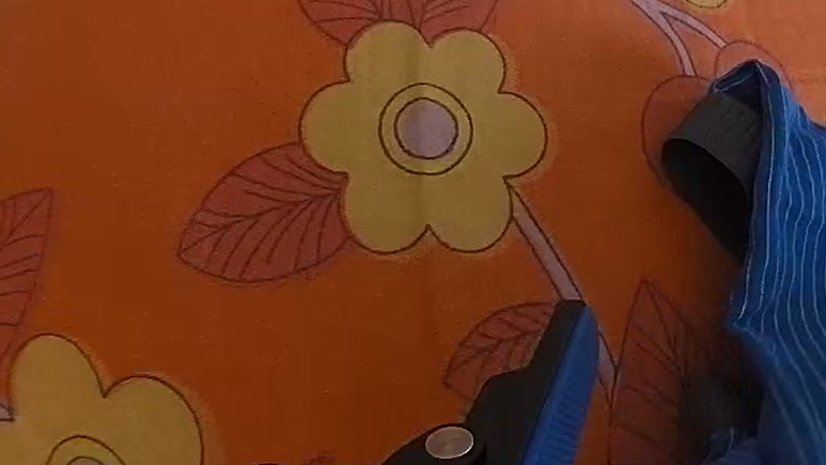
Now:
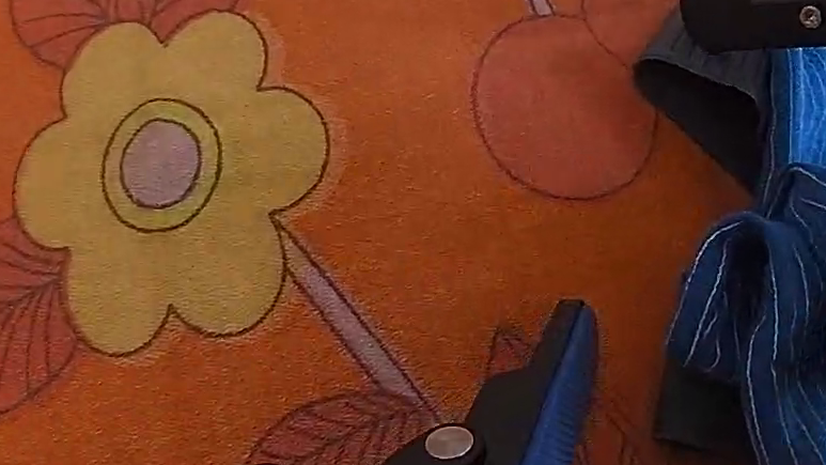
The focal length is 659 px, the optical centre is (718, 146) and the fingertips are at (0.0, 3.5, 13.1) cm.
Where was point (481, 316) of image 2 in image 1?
[637, 272]
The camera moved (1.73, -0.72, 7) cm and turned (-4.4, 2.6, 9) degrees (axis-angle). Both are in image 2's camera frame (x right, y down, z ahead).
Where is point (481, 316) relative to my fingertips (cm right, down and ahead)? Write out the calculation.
Same point in image 1: (637, 272)
Lens distortion: too large to triangulate
Depth by eye ~ 11.6 cm
Right of the camera ~ -4.5 cm
Down from the camera ~ 3.2 cm
Offset = (right, down, depth) - fingertips = (-4.5, 3.2, 11.6) - (0.0, 3.5, 13.1) = (-4.5, -0.3, -1.5) cm
If I closed now, would that point be between the fingertips? maybe
